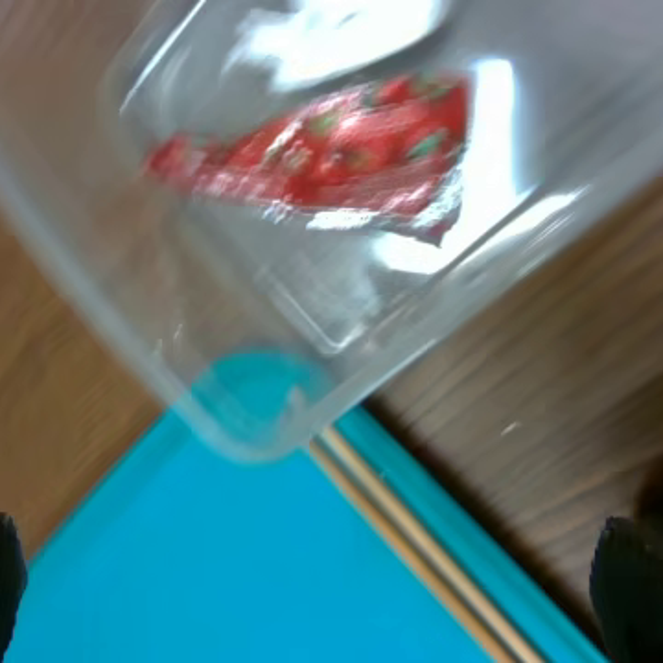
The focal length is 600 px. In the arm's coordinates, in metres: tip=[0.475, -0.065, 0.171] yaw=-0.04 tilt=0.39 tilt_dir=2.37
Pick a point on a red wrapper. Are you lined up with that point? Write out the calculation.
Red wrapper: pixel (360, 153)
Where the gripper would land: (424, 347)
Gap right in the picture ~ -0.025 m
Gap up in the picture ~ 0.079 m
Picture right, in the arm's axes = (cos(yaw), sin(yaw)) = (cos(-0.04), sin(-0.04)) = (0.999, -0.040)
Picture up, in the arm's axes = (-sin(yaw), cos(yaw)) = (0.040, 0.999)
Move = gap right * picture right + gap up * picture up = -0.025 * (0.999, -0.040) + 0.079 * (0.040, 0.999) = (-0.022, 0.080) m
Goal = tip + move = (0.475, -0.065) + (-0.022, 0.080) = (0.453, 0.015) m
Distance to move = sqrt((-0.022)**2 + 0.080**2) = 0.083 m
Lined up (within 0.02 m)? 0.083 >= 0.02, so no
